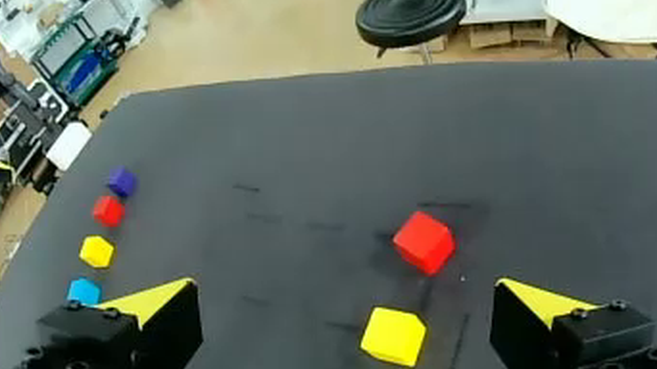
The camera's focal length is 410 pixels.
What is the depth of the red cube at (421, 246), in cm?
28.9
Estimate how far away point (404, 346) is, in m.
0.229
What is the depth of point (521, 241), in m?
0.275
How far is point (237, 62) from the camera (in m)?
2.490
